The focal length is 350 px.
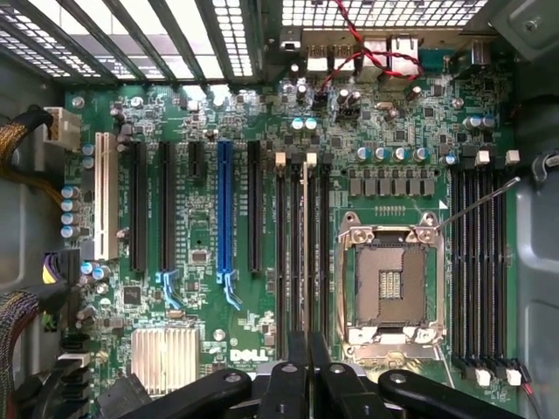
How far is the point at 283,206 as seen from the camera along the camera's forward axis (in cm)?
24.2

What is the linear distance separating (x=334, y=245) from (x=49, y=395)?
205 millimetres

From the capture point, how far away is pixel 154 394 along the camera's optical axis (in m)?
0.235

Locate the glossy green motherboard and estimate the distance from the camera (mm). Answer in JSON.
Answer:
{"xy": [201, 132], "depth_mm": 245}

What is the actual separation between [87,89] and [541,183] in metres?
0.321

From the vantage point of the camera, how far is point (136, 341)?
0.767 feet

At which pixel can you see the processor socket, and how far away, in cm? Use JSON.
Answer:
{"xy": [389, 288], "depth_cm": 24.3}

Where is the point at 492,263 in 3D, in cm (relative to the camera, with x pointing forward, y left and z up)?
(24.0, -15.1, -3.5)

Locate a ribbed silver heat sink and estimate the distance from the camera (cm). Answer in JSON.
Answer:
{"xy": [163, 358], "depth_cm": 23.6}

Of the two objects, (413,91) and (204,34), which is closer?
(204,34)

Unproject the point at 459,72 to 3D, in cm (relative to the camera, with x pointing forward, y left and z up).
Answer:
(23.8, -12.6, 9.8)

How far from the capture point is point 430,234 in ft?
0.781

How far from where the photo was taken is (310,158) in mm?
226

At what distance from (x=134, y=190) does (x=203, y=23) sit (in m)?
0.121

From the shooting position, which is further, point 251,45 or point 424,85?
point 424,85

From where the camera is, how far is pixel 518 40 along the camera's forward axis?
191 millimetres

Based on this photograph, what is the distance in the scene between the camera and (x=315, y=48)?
8.98 inches

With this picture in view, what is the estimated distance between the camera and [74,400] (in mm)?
236

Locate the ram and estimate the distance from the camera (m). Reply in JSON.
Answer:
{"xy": [305, 244], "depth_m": 0.227}

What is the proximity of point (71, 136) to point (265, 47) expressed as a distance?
14.4cm

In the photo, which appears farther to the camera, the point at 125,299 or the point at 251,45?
the point at 125,299
